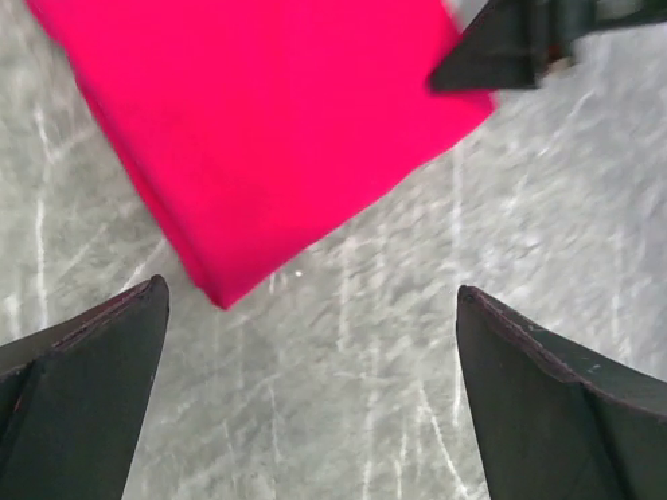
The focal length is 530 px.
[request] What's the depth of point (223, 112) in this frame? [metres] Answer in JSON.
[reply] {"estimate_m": 0.306}
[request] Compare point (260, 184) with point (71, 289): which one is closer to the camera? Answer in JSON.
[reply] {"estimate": "point (71, 289)"}
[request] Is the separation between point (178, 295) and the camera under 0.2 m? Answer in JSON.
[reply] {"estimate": false}
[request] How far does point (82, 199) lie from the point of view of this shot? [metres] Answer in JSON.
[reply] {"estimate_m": 0.275}
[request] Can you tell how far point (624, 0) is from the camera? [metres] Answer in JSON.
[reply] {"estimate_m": 0.316}
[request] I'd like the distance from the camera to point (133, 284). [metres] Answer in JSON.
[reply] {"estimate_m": 0.286}
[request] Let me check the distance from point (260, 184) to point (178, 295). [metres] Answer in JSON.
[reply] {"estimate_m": 0.080}
